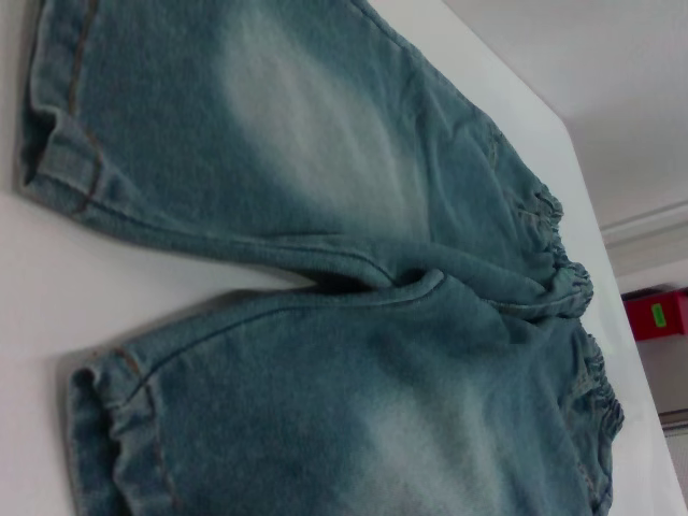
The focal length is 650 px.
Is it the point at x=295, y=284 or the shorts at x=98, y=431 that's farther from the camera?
the point at x=295, y=284
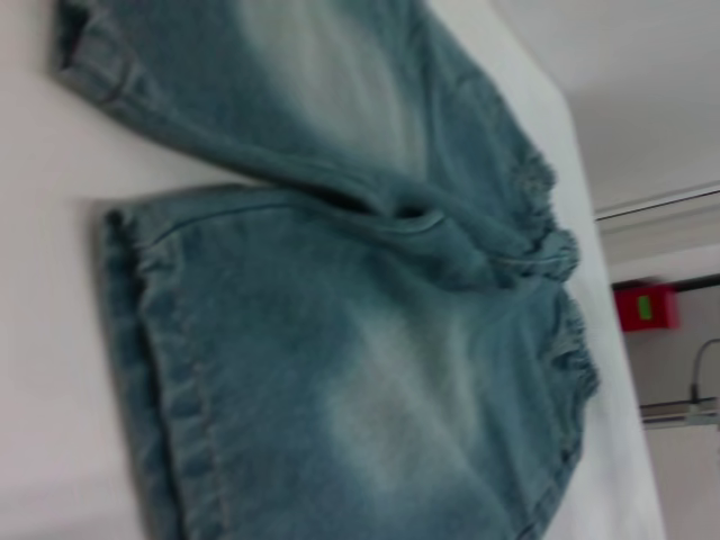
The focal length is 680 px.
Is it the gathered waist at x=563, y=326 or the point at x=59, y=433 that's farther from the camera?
the gathered waist at x=563, y=326
